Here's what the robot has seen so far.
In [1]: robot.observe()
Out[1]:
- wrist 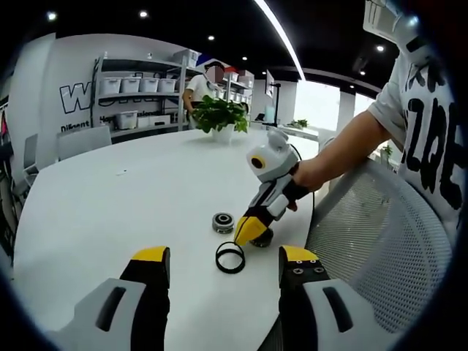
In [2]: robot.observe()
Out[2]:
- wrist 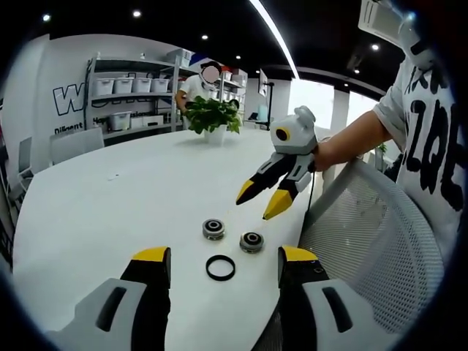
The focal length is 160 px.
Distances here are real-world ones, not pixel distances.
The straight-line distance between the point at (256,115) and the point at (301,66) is 336 centimetres.
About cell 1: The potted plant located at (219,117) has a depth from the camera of 88 centimetres.
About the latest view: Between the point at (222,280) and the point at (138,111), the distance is 308 centimetres.
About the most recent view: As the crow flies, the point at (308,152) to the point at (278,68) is 564 centimetres.
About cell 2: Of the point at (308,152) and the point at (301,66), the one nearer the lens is the point at (308,152).
